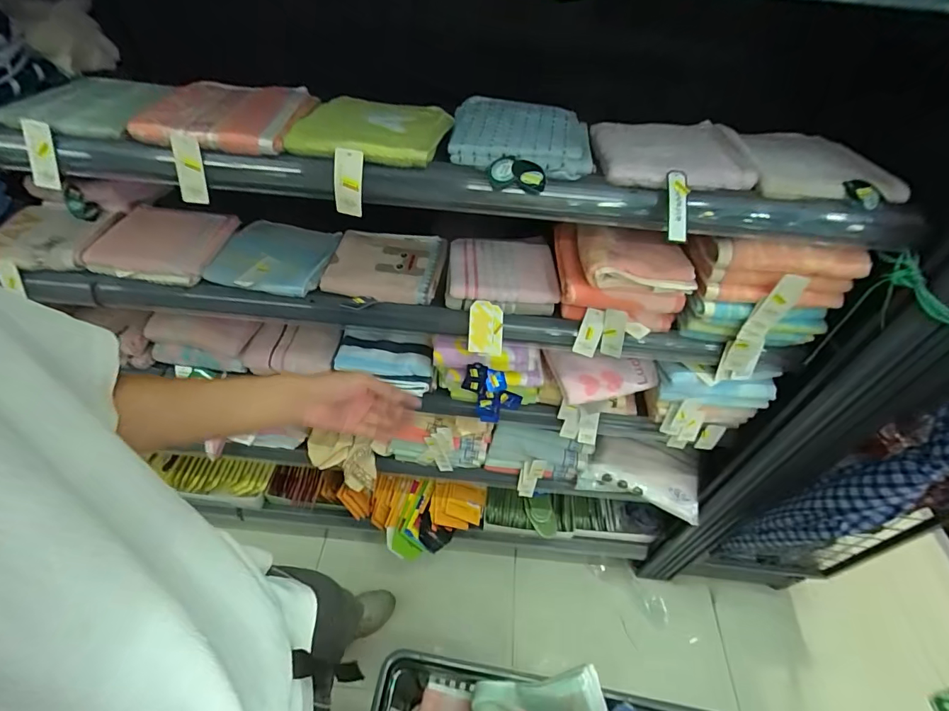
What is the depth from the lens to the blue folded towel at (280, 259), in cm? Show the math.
Edges: (202, 277), (341, 234)
Real span across the line of sight ≈ 26.0 cm
Apparent span = √((341 − 202)² + (277 − 234)²) = 145 px
Focal length ≈ 440 px
Distance from the camera = focal length × real span ÷ apparent span = 440 × 26.0 ÷ 145 = 78.9 cm
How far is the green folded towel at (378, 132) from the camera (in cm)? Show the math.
Edges: (294, 124), (441, 140)
Real span across the line of sight ≈ 19.6 cm
Apparent span = √((441 − 294)² + (140 − 124)²) = 148 px
Distance from the camera = focal length × real span ÷ apparent span = 440 × 19.6 ÷ 148 = 58.3 cm
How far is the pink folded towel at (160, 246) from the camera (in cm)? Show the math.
Edges: (81, 259), (240, 223)
Real span across the line of sight ≈ 29.0 cm
Apparent span = √((240 − 81)² + (259 − 223)²) = 163 px
Distance from the camera = focal length × real span ÷ apparent span = 440 × 29.0 ÷ 163 = 78.3 cm
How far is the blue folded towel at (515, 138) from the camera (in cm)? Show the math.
Edges: (447, 147), (595, 167)
Real span across the line of sight ≈ 20.0 cm
Apparent span = √((595 − 447)² + (167 − 147)²) = 149 px
Distance from the camera = focal length × real span ÷ apparent span = 440 × 20.0 ÷ 149 = 59.1 cm
